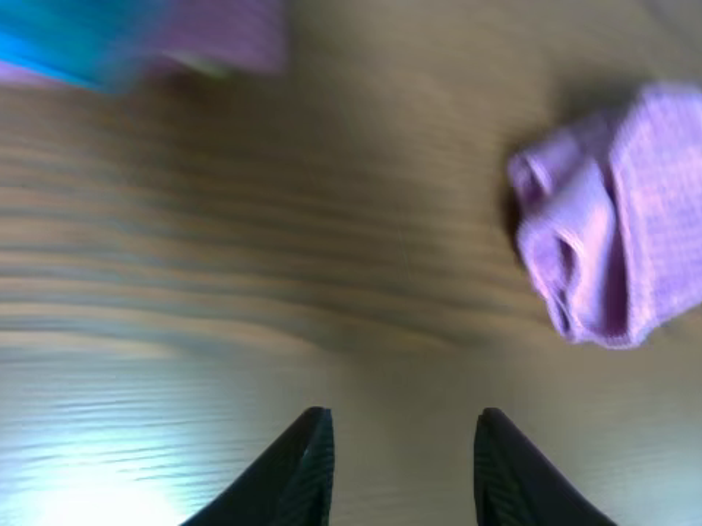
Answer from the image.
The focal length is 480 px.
Question: Depth reading at the spot at x=272, y=462 in millimetres? No need to be exact.
Answer: 71

Question: Looking at this photo, what's the depth of the spot at x=487, y=176 in millimetres? No need to be exact.
Answer: 261

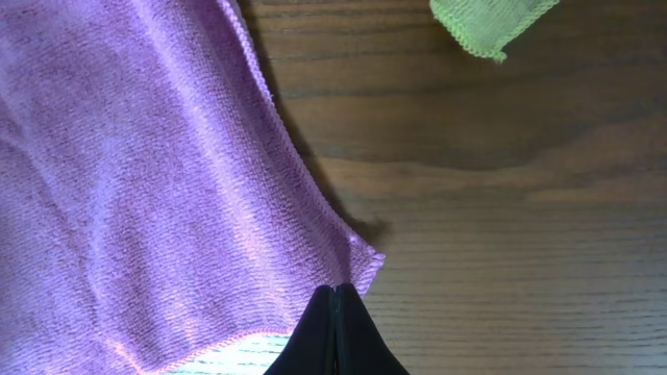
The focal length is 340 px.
Question: Depth reading at the spot at x=419, y=108 in millimetres? No need to be exact.
Answer: 152

Question: Looking at this photo, what's the depth of the spot at x=187, y=41 in millimetres? No need to be exact.
Answer: 145

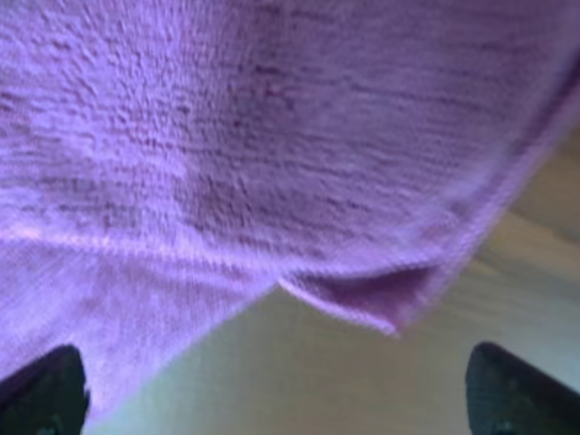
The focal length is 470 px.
Question: Depth reading at the spot at x=510, y=111 in millimetres? No need to be exact.
Answer: 141

Question: Looking at this photo, what's the depth of the spot at x=134, y=210 in millimetres? No need to be exact.
Answer: 142

